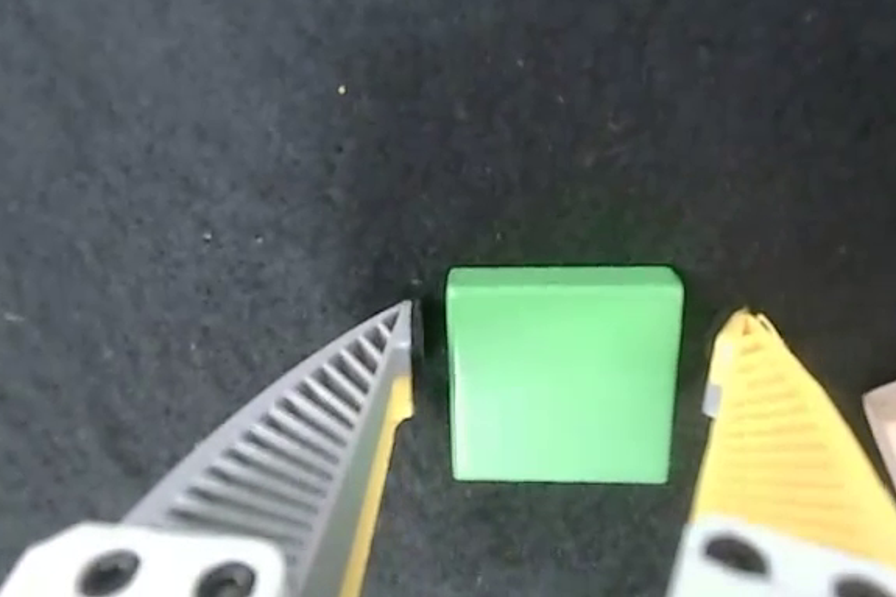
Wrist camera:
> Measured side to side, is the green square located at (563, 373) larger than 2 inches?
no
